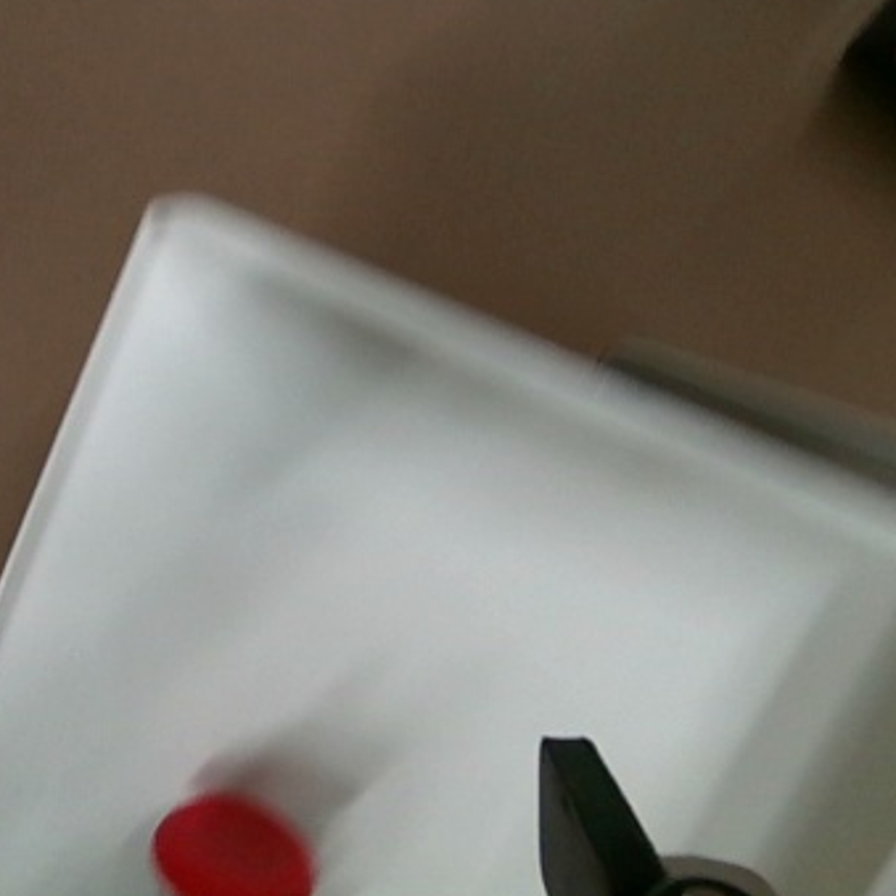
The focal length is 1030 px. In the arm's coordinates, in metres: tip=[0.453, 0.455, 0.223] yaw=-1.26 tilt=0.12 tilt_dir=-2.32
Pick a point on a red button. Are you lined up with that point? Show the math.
Red button: pixel (233, 862)
Where the gripper would land: (237, 569)
Gap right in the picture ~ -0.003 m
Gap up in the picture ~ -0.076 m
Picture right, in the arm's axes = (cos(yaw), sin(yaw)) = (cos(-1.26), sin(-1.26)) = (0.306, -0.952)
Picture up, in the arm's axes = (-sin(yaw), cos(yaw)) = (0.952, 0.306)
Move = gap right * picture right + gap up * picture up = -0.003 * (0.306, -0.952) + (-0.076) * (0.952, 0.306) = (-0.073, -0.020) m
Goal = tip + move = (0.453, 0.455) + (-0.073, -0.020) = (0.380, 0.435) m
Length of the move = sqrt((-0.073)**2 + (-0.020)**2) = 0.076 m
Lined up (within 0.02 m)? 0.076 >= 0.02, so no
